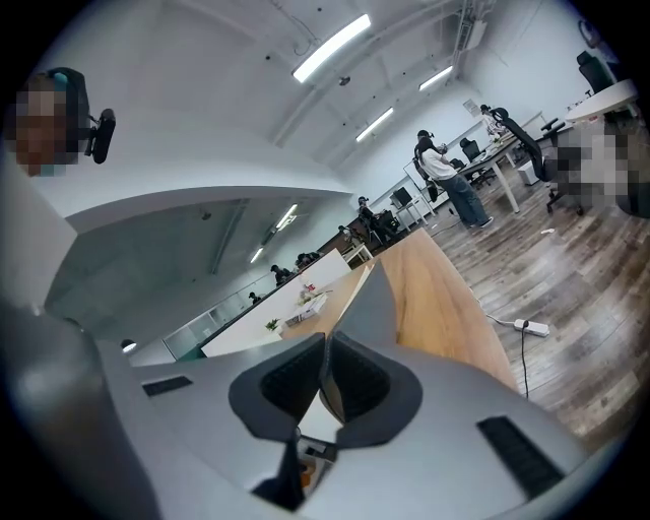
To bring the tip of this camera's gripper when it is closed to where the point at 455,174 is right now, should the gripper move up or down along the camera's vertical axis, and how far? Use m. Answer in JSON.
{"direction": "up", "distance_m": 1.182}

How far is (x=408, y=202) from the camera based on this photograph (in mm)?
3736

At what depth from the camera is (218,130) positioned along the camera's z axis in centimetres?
158.6

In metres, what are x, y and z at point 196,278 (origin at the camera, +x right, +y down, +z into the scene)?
(-4.470, 0.721, 4.208)

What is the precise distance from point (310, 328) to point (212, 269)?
18.827 feet

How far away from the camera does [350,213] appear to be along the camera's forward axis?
5047 mm

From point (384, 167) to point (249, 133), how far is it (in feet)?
12.47

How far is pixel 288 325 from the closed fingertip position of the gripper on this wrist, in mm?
831

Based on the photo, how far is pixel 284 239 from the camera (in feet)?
18.42

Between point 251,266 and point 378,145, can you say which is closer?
point 378,145

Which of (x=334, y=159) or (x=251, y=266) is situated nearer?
(x=334, y=159)

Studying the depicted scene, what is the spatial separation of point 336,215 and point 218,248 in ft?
13.19

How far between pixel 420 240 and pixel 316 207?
5.14m

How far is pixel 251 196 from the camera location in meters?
1.77

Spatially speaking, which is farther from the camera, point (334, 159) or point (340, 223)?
point (340, 223)

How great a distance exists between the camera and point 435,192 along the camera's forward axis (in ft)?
7.61

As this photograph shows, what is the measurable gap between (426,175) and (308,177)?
2.21 m

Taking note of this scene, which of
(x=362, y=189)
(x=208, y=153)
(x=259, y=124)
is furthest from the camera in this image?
(x=362, y=189)

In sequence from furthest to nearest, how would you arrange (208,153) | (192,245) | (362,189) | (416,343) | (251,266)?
(251,266), (362,189), (192,245), (208,153), (416,343)

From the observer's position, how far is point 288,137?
2.61 meters

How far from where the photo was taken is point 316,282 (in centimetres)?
141.3

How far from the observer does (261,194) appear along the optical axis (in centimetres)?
188.9

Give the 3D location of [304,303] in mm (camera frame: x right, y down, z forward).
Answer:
(-174, 316, 1028)

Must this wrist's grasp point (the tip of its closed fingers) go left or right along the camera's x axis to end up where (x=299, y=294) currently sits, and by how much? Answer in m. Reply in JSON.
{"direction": "left", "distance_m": 0.240}

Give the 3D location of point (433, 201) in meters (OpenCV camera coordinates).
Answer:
(1.891, -1.019, 2.410)

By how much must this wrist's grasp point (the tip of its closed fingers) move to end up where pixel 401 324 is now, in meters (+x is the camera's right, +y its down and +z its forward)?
(0.151, 0.081, 0.170)

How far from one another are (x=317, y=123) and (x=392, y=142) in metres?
2.45
